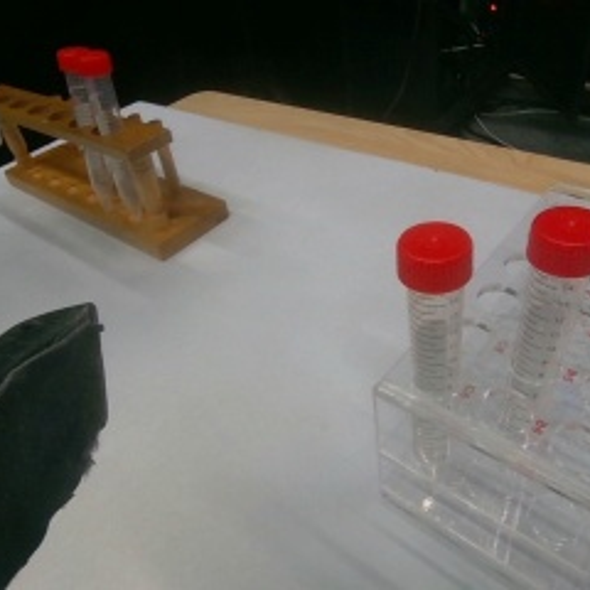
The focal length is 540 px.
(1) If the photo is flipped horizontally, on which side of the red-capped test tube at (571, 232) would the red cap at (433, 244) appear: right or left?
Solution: Right.
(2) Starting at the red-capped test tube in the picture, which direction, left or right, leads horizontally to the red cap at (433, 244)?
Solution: Left.
